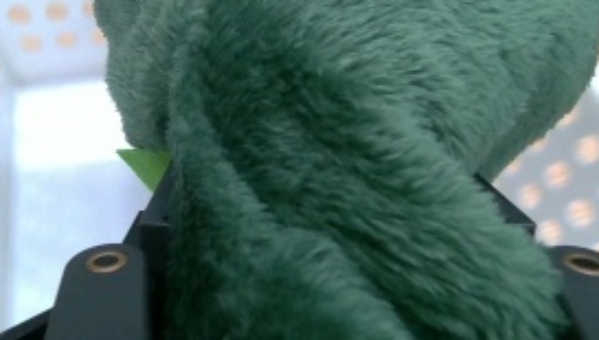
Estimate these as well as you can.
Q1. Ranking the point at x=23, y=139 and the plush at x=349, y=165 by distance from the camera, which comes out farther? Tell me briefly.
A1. Probably the point at x=23, y=139.

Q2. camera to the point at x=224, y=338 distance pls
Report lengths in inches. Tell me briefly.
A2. Maybe 2.6 in.

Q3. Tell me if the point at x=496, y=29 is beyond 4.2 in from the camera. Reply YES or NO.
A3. NO

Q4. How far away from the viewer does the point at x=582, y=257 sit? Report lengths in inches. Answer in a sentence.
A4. It's about 3.0 in away.

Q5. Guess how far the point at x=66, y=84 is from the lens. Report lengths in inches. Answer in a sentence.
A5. I'd estimate 8.7 in.

